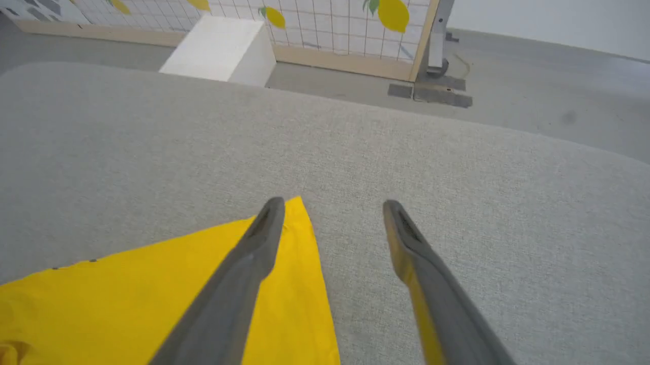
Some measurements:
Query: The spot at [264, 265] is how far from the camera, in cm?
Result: The camera is 8.2 centimetres from the spot at [264, 265].
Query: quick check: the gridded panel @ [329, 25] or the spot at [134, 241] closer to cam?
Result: Going with the spot at [134, 241].
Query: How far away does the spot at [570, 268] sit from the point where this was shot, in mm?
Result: It's about 207 millimetres away.
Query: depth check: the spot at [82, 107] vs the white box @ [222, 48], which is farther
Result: Probably the white box @ [222, 48].
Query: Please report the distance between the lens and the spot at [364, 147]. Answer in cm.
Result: Around 27.8 centimetres.
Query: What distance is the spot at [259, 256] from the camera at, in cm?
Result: Roughly 8.0 centimetres.
